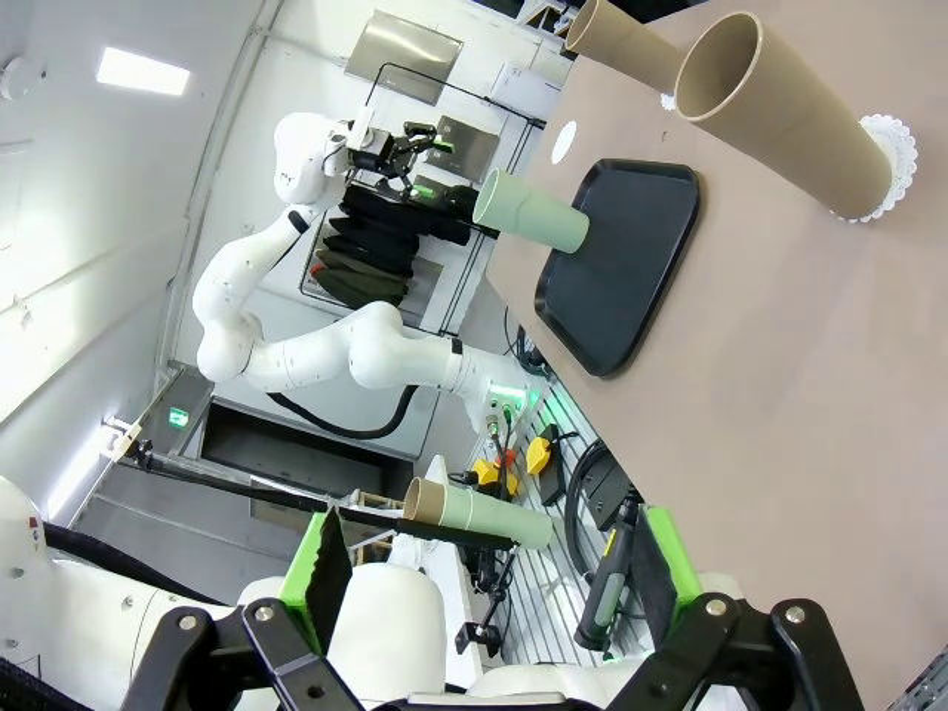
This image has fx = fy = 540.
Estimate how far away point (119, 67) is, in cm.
210.3
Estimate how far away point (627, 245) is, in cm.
64.5
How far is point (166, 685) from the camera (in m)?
0.071
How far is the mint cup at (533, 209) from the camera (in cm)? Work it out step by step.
Actual size ≈ 7.1 cm
Endpoints: (523, 237), (541, 191)
Size in the image = √((541 − 523)² + (237 − 191)²) = 49 px
Depth = focal length × actual size ÷ size in the image = 540 × 7.1 ÷ 49 = 78.2 cm
